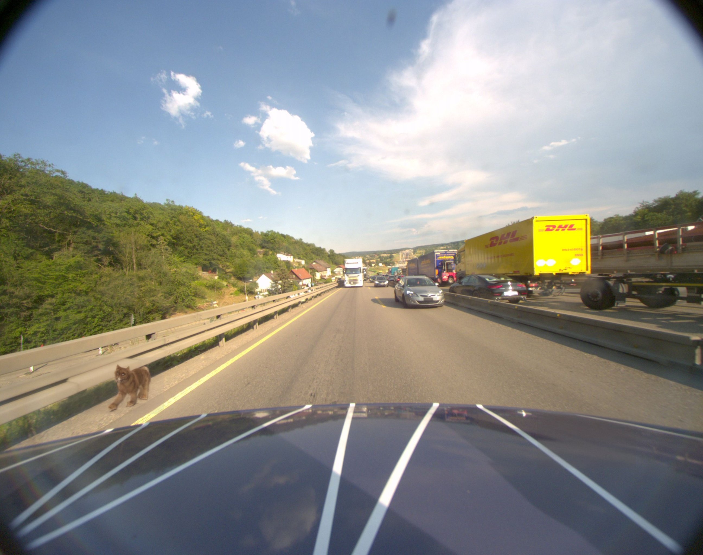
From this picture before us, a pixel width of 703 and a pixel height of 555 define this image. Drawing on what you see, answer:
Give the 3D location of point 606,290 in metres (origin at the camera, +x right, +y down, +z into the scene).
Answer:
(8.61, 0.35, 8.38)

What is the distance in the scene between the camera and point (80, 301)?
102 feet

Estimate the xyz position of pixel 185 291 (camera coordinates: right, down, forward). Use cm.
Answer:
(-3457, 242, 5103)

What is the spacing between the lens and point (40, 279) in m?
29.7

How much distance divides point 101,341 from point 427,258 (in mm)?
42418

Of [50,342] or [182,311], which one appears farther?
[182,311]

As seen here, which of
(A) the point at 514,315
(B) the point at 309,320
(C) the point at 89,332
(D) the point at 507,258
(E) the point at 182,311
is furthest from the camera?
(E) the point at 182,311

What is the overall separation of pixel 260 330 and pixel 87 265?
43139 mm

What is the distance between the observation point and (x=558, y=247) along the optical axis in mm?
11484

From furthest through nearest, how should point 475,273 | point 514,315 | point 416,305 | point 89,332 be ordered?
point 89,332
point 475,273
point 416,305
point 514,315

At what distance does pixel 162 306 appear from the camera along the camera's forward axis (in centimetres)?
4238

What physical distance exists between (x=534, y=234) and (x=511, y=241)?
1.67 m

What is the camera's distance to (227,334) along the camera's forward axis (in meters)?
5.77

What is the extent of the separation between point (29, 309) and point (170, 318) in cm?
1914

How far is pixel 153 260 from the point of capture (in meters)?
47.3

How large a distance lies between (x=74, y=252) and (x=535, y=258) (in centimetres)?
6001

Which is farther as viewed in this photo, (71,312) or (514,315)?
(71,312)

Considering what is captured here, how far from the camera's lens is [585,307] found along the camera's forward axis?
9.05m

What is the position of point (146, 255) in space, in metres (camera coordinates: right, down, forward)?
(-42.19, -5.10, 50.47)

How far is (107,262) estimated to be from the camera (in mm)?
44548

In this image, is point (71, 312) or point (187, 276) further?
point (187, 276)

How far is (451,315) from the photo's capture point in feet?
31.5

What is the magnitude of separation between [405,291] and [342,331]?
5.08 meters
